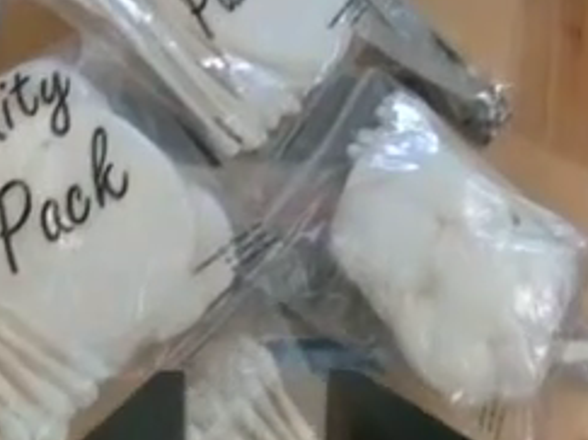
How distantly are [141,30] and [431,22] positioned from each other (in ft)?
0.423

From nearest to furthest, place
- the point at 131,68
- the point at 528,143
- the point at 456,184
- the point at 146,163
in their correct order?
the point at 146,163 → the point at 131,68 → the point at 456,184 → the point at 528,143

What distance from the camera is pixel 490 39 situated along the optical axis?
1.022 feet

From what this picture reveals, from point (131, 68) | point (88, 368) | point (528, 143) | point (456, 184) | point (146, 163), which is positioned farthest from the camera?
point (528, 143)

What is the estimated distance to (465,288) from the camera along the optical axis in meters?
0.219

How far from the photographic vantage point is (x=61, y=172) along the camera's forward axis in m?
0.176

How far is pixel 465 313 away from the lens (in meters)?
0.216

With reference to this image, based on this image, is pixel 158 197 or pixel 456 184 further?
pixel 456 184

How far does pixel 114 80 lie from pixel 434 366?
0.112 metres

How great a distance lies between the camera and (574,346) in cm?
25.6

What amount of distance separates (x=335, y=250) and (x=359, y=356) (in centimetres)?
3.0

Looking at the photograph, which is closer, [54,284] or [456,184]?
[54,284]

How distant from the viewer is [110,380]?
170 millimetres

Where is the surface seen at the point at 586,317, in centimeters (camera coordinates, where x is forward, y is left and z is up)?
(28.4, -10.0, -3.4)

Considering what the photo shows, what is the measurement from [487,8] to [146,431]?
0.273m

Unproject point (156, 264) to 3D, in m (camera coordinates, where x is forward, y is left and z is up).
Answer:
(0.179, 0.032, -0.010)

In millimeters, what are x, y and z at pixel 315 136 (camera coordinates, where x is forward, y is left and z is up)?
(232, -5, 24)

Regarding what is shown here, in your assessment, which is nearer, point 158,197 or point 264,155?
point 158,197

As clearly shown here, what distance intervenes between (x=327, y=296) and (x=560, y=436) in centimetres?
10.3

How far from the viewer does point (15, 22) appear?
234 mm

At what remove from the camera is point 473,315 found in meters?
0.216

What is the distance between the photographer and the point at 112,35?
8.21 inches

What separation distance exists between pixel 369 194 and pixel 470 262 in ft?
0.110
